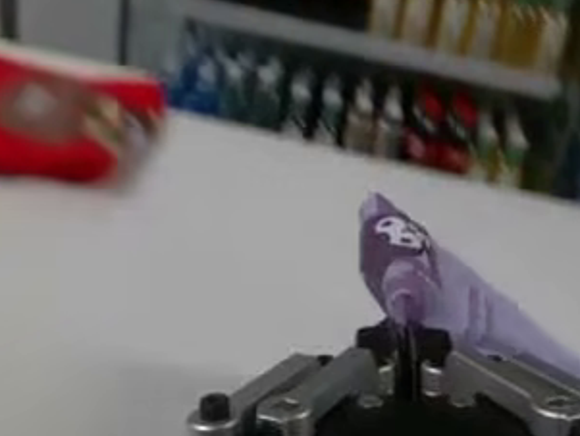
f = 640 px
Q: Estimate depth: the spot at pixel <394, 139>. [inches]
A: 55.7
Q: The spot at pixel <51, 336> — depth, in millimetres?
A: 360
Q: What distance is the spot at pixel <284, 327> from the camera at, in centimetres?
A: 39.3
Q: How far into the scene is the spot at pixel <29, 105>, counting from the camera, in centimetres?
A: 52.9
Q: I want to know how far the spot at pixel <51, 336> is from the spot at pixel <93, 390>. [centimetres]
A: 4.5
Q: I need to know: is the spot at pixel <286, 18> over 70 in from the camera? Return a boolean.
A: false
